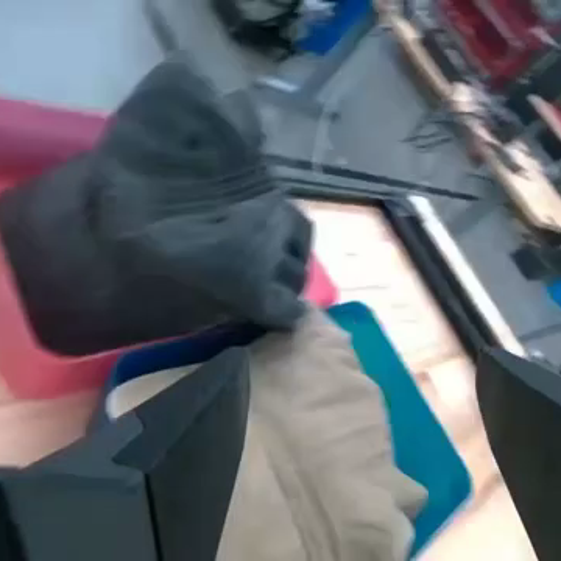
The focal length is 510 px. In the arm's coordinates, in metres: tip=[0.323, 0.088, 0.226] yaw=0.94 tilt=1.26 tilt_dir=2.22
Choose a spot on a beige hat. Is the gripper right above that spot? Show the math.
Beige hat: at (332, 452)
Where the gripper would land: below the image
Error right in the image ≈ 0.098 m
Error up in the image ≈ 0.061 m
Image right, in the arm's axes = (cos(yaw), sin(yaw)) = (cos(0.94), sin(0.94)) = (0.590, 0.808)
Image up, in the arm's axes = (-sin(yaw), cos(yaw)) = (-0.808, 0.590)
Move = error right * image right + error up * image up = 0.098 * (0.590, 0.808) + 0.061 * (-0.808, 0.590) = (0.009, 0.115) m
Goal = tip + move = (0.323, 0.088) + (0.009, 0.115) = (0.332, 0.203) m
Length of the move = sqrt(0.009^2 + 0.115^2) = 0.115 m
Lined up (within 0.02 m)? 0.115 >= 0.02, so no
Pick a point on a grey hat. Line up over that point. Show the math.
Grey hat: at (162, 209)
Where the gripper would land: below the image
Error right in the image ≈ -0.020 m
Error up in the image ≈ 0.181 m
Image right, in the arm's axes = (cos(yaw), sin(yaw)) = (cos(0.94), sin(0.94)) = (0.590, 0.808)
Image up, in the arm's axes = (-sin(yaw), cos(yaw)) = (-0.808, 0.590)
Move = error right * image right + error up * image up = -0.020 * (0.590, 0.808) + 0.181 * (-0.808, 0.590) = (-0.158, 0.091) m
Goal = tip + move = (0.323, 0.088) + (-0.158, 0.091) = (0.165, 0.179) m
Length of the move = sqrt((-0.158)^2 + 0.091^2) = 0.182 m
Lined up before moving (within 0.02 m)? 0.182 >= 0.02, so no
